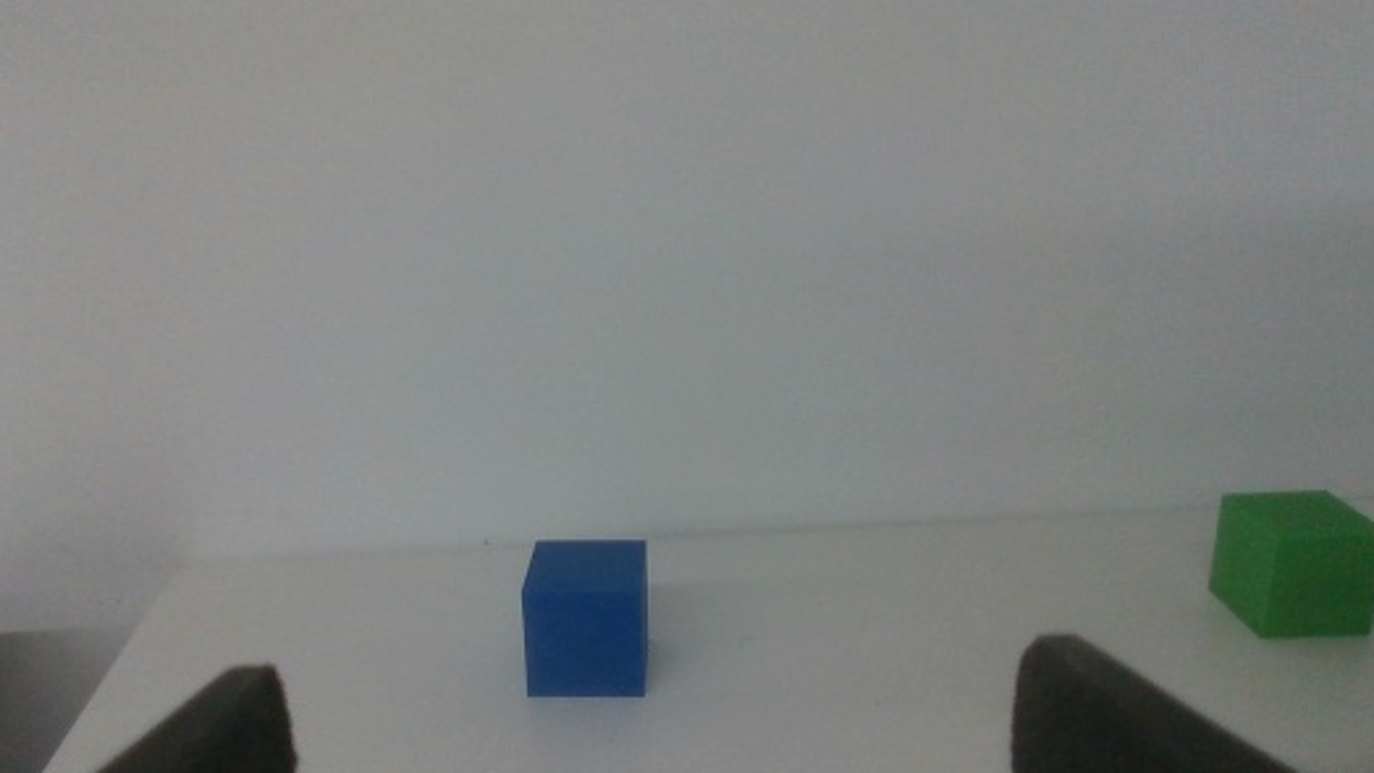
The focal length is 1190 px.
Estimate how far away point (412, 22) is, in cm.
57.6
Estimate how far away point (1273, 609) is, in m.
0.54
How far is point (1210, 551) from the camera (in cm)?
63.0
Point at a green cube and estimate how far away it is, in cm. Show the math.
Position in the image: (1301, 564)
Opposite edges: (1299, 491), (1299, 638)
Span in the image = 638 - 491 = 147 px
Physical span ≈ 7.0 cm
Depth = focal length * physical span / span in the image = 1190 * 7.0 / 147 = 56.7 cm
